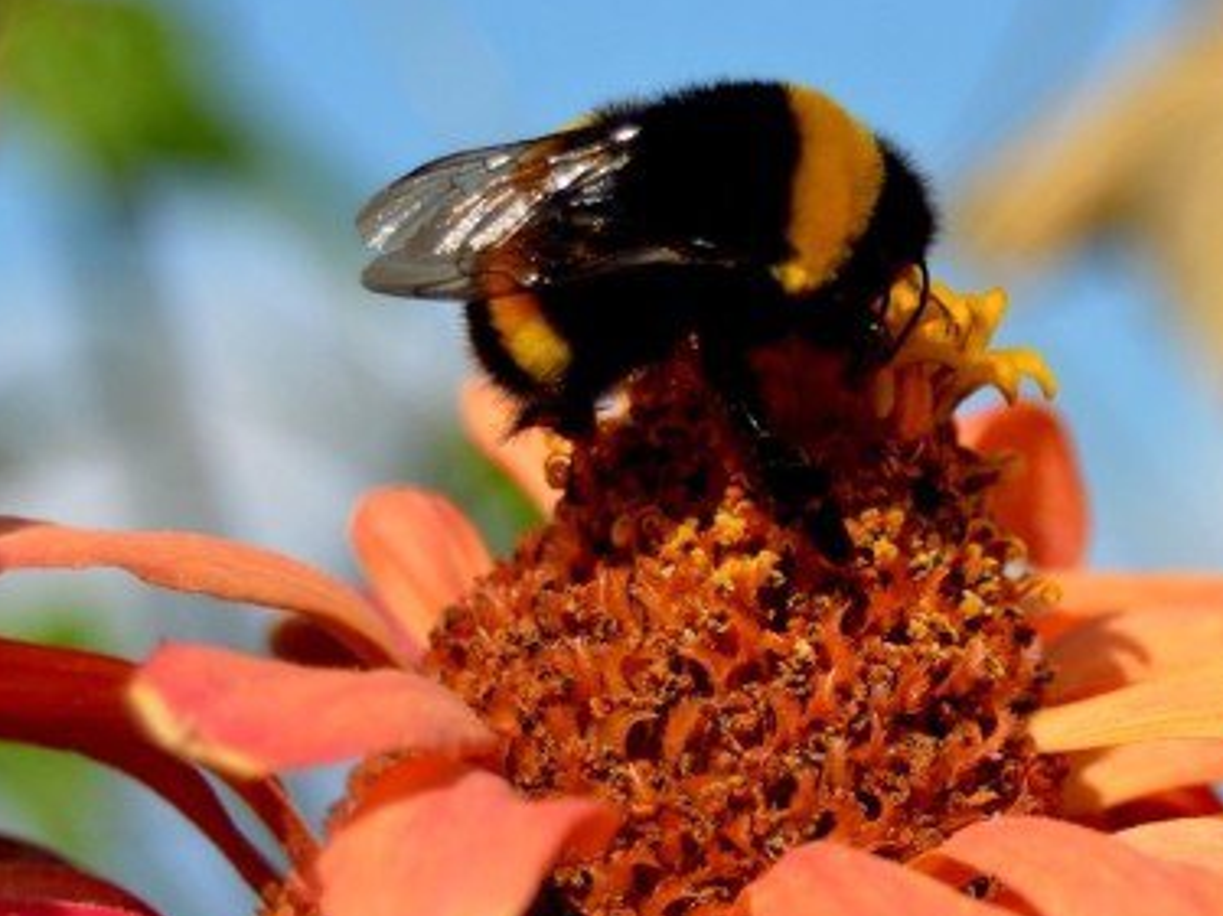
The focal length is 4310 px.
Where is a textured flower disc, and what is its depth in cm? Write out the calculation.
Pixel: (754, 656)
Edge pixels: (507, 774), (1002, 532)
Size in the image = √((1002 - 507)² + (774 - 532)²) = 551 px
Physical size ≈ 1.9 cm
Distance from the camera = focal length × physical size / size in the image = 4310 × 1.9 / 551 = 14.9 cm
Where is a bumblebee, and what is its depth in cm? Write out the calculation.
Pixel: (663, 252)
Edge pixels: (376, 252), (924, 252)
Size in the image = 924 - 376 = 548 px
Physical size ≈ 1.9 cm
Distance from the camera = focal length × physical size / size in the image = 4310 × 1.9 / 548 = 14.9 cm
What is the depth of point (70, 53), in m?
0.310
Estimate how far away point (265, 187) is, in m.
0.319
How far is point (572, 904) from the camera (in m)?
0.141
